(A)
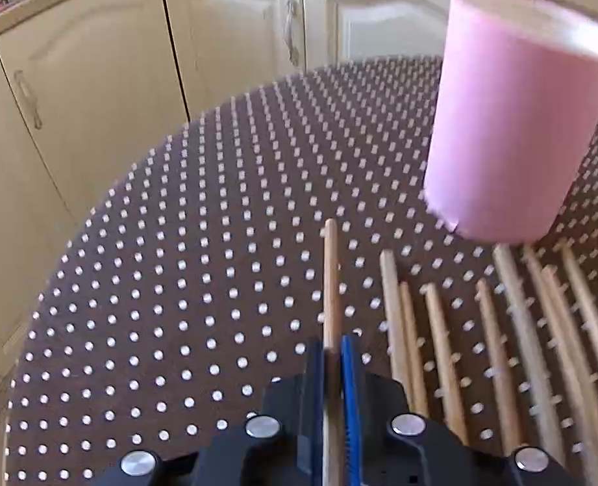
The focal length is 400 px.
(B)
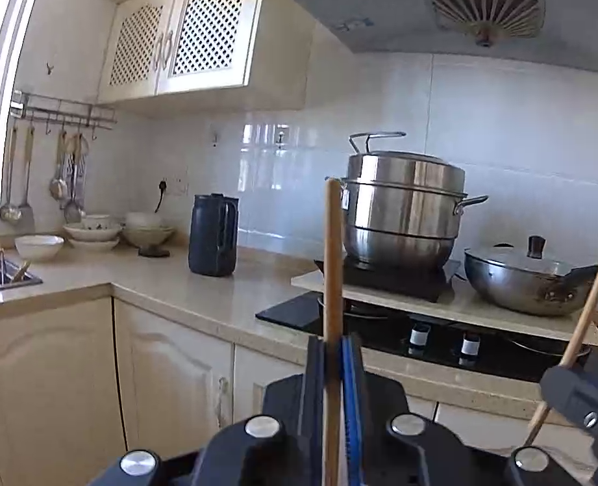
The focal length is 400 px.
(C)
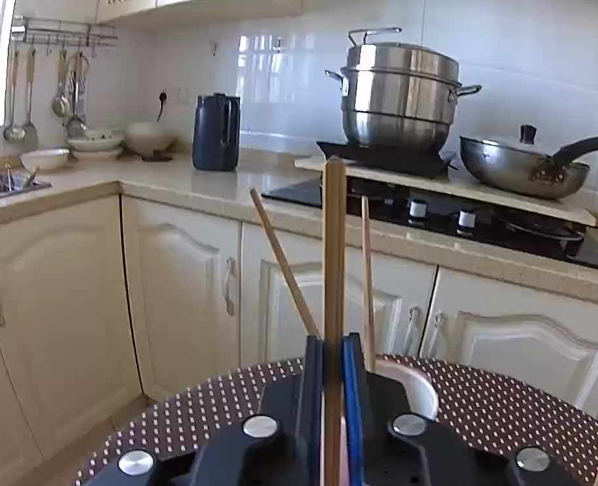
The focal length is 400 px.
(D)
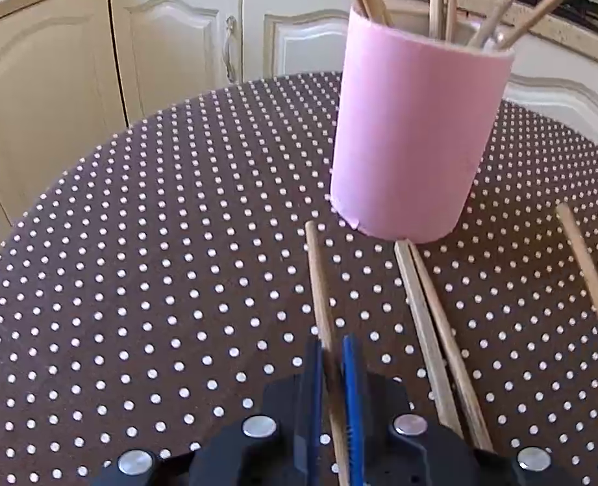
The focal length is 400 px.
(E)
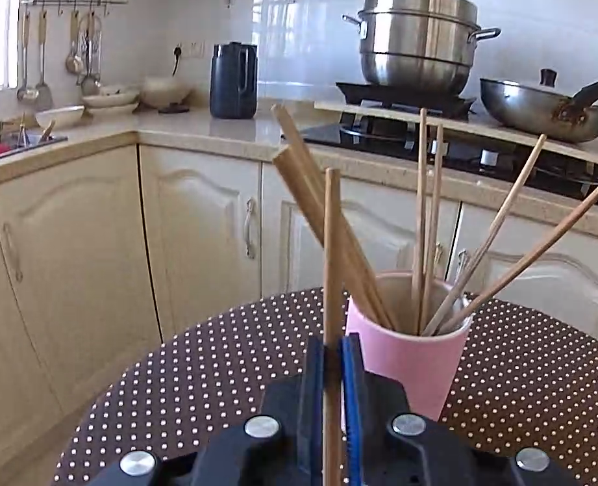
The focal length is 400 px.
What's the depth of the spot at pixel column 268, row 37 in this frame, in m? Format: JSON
{"answer_m": 1.342}
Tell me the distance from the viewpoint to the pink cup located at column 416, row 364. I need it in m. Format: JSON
{"answer_m": 0.223}
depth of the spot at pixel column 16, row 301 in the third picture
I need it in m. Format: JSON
{"answer_m": 0.758}
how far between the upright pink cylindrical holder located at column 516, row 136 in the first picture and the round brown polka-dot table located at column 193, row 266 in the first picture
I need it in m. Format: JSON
{"answer_m": 0.159}
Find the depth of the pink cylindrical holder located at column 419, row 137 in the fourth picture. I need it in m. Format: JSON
{"answer_m": 0.168}
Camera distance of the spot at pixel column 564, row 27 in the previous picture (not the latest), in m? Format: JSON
{"answer_m": 0.424}
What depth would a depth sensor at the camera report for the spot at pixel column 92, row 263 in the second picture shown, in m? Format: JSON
{"answer_m": 1.104}
